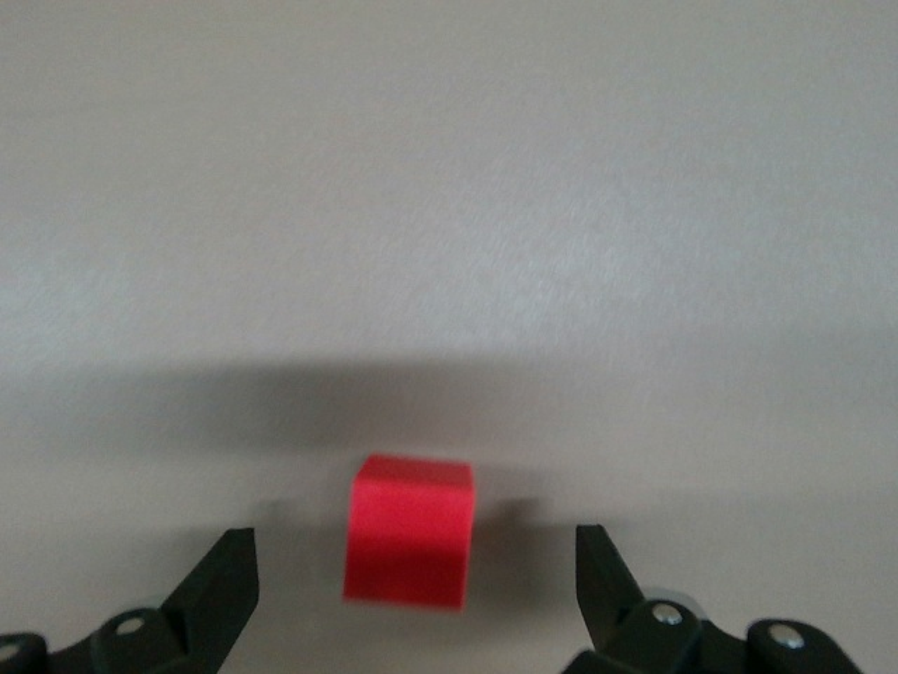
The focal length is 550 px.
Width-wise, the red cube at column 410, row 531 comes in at 3 cm.
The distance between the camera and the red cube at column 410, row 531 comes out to 15 cm.
